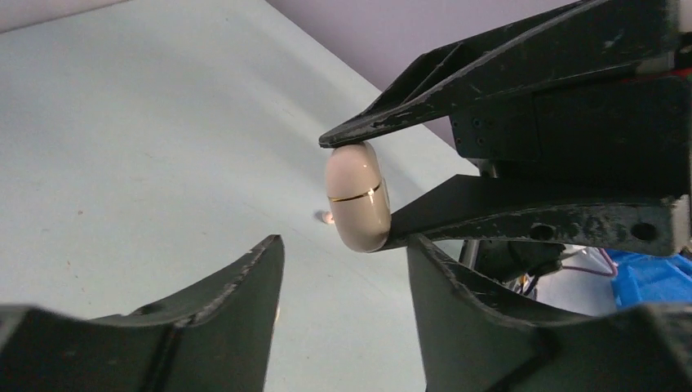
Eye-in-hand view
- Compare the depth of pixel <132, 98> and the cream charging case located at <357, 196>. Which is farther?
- Pixel <132, 98>
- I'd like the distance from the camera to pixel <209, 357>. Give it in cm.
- Roughly 7.6 cm
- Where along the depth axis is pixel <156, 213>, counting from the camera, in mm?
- Roughly 413 mm
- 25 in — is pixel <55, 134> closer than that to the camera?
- Yes
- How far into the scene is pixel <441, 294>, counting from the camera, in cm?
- Roughly 9.8 cm
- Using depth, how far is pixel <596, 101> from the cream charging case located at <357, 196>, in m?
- Roughly 0.096 m
